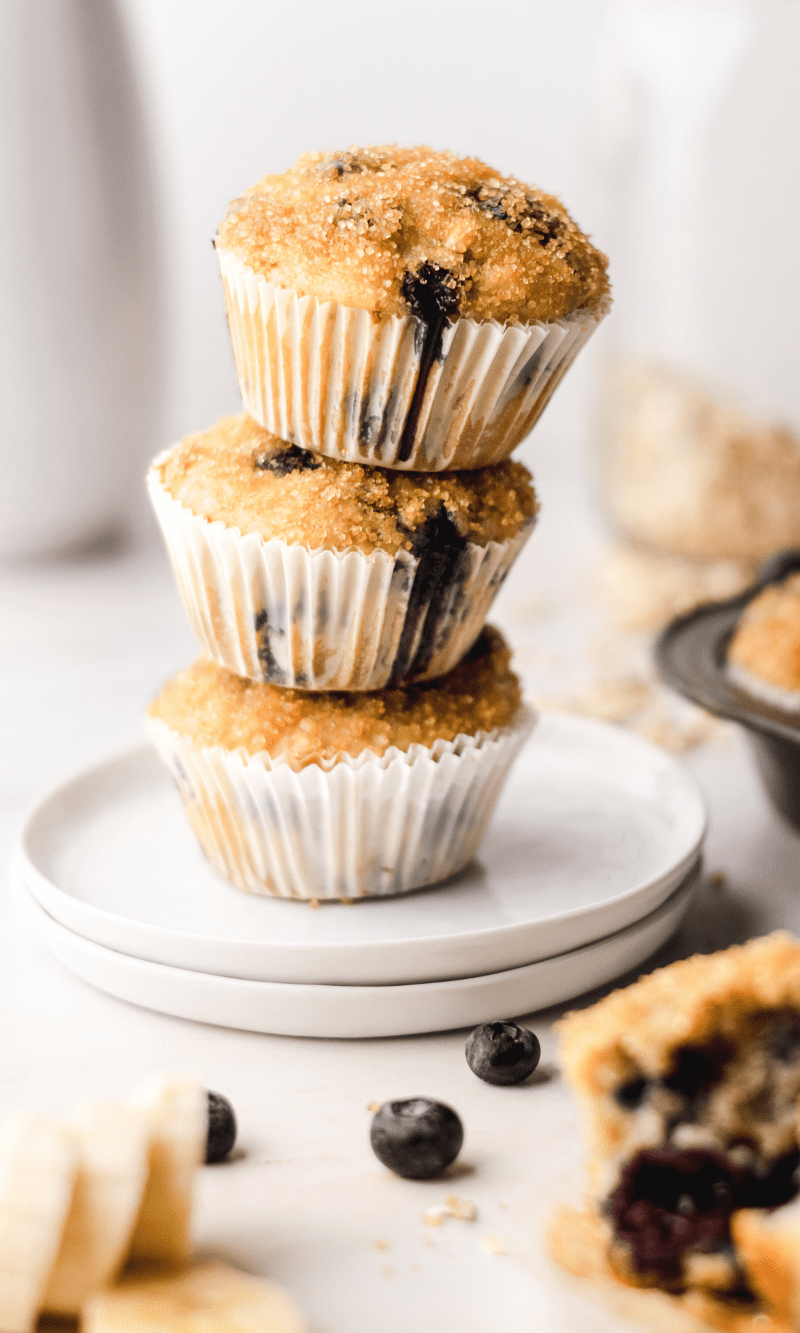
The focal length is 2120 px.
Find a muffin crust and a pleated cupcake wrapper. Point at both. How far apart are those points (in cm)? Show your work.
Muffin crust: at (415, 237), depth ≈ 38.2 cm
Pleated cupcake wrapper: at (380, 368), depth ≈ 38.3 cm
Offset in the image plane ≈ 2.4 cm
Depth offset = 38.3 − 38.2 = 0.1 cm
Distance = √(offset in the image plane² + depth offset²) = √(2.4² + 0.1²) = 2.4 cm
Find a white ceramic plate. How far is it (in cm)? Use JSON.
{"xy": [476, 921], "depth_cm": 41.6}
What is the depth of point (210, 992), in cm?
38.6
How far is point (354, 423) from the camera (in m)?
0.392
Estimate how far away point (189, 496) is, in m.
0.405
